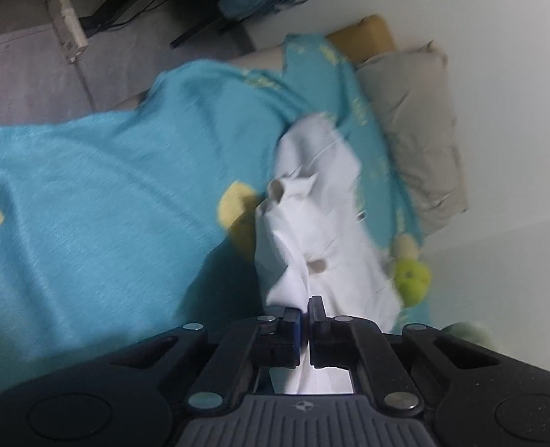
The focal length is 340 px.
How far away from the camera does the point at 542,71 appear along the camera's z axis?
0.901 meters

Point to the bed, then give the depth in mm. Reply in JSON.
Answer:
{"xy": [100, 202], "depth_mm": 174}

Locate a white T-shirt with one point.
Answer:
[324, 234]

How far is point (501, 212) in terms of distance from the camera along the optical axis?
129.1cm

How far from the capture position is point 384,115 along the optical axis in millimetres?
1017

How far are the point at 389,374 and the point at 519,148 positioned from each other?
58.62 inches

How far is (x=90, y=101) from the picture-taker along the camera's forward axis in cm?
61.1

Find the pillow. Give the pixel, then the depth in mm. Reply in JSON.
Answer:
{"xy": [418, 135], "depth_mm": 1024}

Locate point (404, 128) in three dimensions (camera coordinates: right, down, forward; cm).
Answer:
(42.8, -32.0, 102.1)

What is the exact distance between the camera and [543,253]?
1113mm

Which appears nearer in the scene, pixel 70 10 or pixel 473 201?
pixel 70 10

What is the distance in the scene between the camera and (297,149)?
36.0cm

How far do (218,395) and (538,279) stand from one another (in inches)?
58.12

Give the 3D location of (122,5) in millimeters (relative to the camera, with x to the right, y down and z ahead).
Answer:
(-367, -500, 593)

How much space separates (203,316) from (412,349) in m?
0.157

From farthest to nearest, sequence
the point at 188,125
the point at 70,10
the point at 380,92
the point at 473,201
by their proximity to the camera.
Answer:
the point at 473,201 → the point at 380,92 → the point at 70,10 → the point at 188,125

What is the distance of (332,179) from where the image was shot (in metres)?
0.347

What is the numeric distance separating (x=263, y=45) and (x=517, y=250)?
4.667 ft

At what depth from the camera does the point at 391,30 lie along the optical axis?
103.1cm

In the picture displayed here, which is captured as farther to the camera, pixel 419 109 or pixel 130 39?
pixel 419 109
